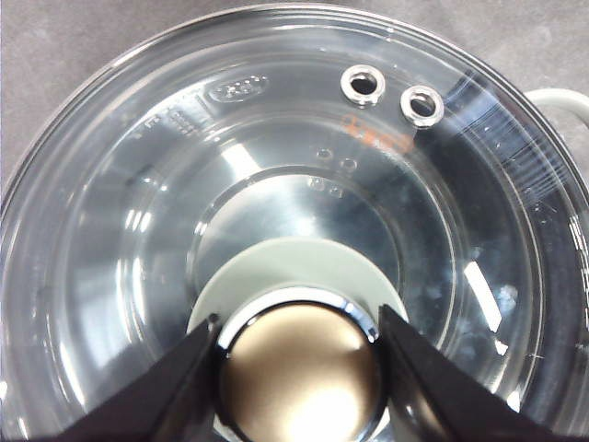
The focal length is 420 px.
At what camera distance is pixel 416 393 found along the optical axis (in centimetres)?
8.2

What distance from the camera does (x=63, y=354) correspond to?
0.187 metres

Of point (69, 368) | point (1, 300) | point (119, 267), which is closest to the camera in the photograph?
point (1, 300)

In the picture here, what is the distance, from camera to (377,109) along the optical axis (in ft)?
0.596

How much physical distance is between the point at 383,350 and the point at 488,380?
127mm

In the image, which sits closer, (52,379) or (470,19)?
(52,379)

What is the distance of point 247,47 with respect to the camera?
0.168m

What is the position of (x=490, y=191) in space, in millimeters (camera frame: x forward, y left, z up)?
(195, -86, 14)

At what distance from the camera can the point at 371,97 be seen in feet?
0.579

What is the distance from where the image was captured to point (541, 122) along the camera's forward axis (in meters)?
0.170

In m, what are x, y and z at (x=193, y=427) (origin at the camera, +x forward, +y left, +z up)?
(0.071, 0.019, -0.035)

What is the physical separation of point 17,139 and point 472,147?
0.300m

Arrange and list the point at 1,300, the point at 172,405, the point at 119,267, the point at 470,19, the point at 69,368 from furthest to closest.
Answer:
the point at 470,19, the point at 119,267, the point at 69,368, the point at 1,300, the point at 172,405

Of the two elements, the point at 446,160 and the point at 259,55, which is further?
the point at 446,160

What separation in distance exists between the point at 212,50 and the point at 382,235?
0.159 meters

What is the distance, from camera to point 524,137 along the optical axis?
17.5 cm

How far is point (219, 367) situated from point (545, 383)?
152mm

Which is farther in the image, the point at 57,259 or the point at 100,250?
the point at 100,250

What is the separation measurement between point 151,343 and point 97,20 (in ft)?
0.738

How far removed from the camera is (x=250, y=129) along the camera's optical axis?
0.208 metres

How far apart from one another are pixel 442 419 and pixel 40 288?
17.2 centimetres

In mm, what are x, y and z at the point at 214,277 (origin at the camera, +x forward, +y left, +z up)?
(143, 31, -20)

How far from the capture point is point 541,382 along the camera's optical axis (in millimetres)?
184
